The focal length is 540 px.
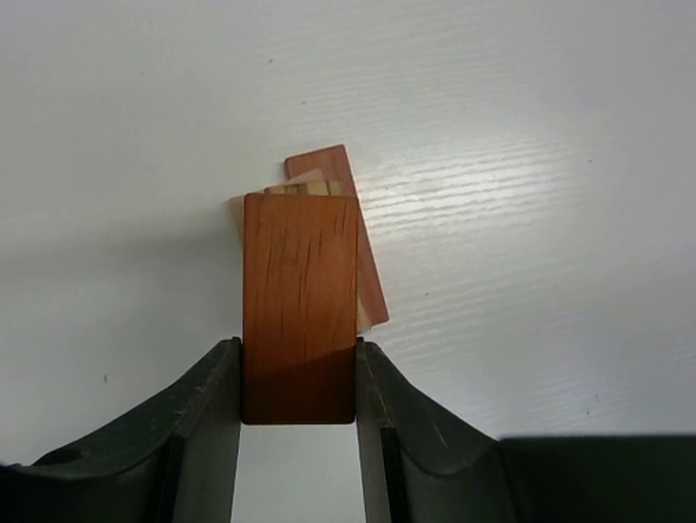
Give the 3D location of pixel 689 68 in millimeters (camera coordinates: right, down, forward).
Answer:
(180, -102, 298)

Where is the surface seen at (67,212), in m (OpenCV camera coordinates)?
(-0.138, -0.024, 0.261)

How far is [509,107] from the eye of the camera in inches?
11.28

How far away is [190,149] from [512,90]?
166 millimetres

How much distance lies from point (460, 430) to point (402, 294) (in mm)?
200

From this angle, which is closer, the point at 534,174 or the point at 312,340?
the point at 312,340

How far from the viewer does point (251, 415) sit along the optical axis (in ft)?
0.452

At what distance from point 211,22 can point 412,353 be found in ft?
0.635

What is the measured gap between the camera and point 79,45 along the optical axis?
258 millimetres

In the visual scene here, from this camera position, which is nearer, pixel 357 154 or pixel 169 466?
pixel 169 466

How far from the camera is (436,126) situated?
282mm

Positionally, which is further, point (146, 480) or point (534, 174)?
point (534, 174)

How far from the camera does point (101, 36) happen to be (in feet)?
0.851

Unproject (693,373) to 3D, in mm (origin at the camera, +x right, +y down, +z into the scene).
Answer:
(193, 63, 307)

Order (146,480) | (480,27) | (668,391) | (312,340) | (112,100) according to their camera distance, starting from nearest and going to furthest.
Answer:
(146,480)
(312,340)
(112,100)
(480,27)
(668,391)

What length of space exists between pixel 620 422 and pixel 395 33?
9.49 inches

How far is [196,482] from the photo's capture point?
3.52 inches

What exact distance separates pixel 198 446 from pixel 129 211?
0.655 feet

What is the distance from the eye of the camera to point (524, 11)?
0.285m

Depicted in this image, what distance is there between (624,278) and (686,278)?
0.119ft

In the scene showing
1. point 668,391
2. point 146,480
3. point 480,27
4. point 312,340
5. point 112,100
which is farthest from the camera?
point 668,391

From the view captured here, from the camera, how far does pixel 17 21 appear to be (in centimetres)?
25.4

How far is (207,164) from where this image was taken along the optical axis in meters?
0.268
